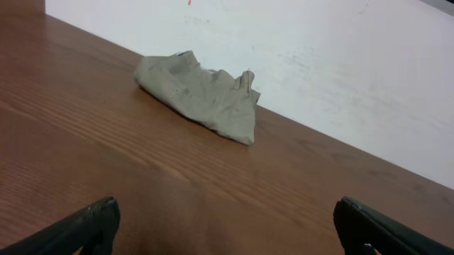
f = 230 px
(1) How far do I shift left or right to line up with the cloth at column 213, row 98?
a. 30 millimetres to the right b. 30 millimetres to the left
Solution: b. 30 millimetres to the left
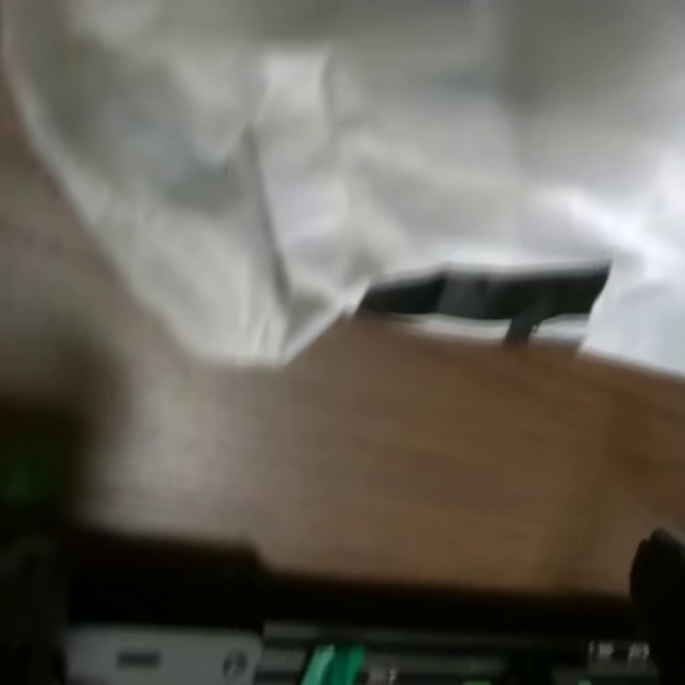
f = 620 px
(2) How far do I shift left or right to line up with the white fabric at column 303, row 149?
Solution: 14 millimetres to the left
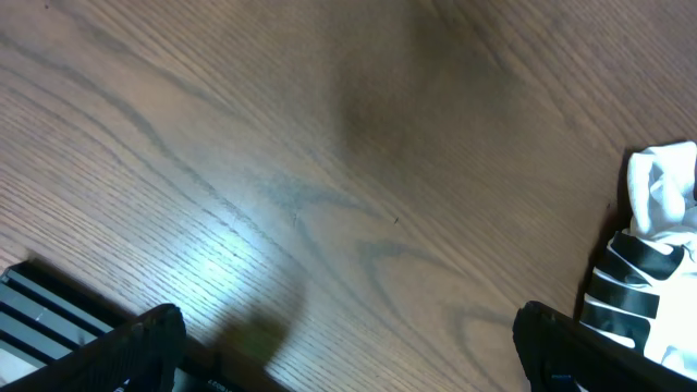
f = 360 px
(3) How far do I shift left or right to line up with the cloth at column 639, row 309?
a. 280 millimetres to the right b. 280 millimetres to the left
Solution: a. 280 millimetres to the right
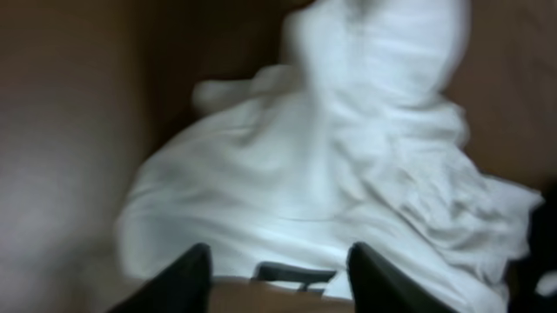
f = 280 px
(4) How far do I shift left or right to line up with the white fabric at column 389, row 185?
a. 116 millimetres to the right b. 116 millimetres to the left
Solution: a. 116 millimetres to the right
